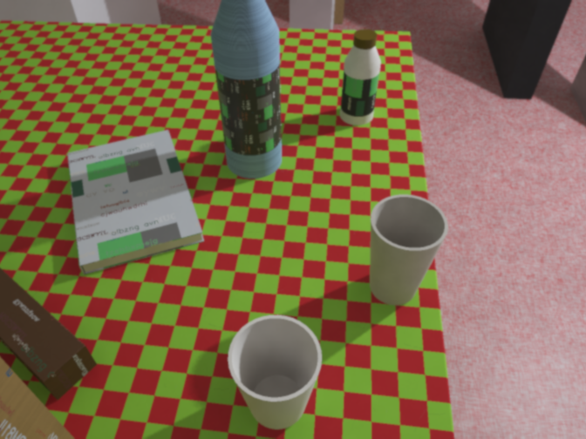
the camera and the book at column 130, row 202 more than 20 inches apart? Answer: Yes.
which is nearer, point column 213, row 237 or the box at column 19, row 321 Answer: The box at column 19, row 321 is nearer.
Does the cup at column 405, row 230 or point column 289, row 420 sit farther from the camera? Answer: The cup at column 405, row 230.
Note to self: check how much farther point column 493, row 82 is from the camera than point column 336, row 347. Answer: It's 61.1 inches deeper.
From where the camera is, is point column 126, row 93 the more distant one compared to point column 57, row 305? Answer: Yes.
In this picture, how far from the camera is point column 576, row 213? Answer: Depth: 62.0 inches.
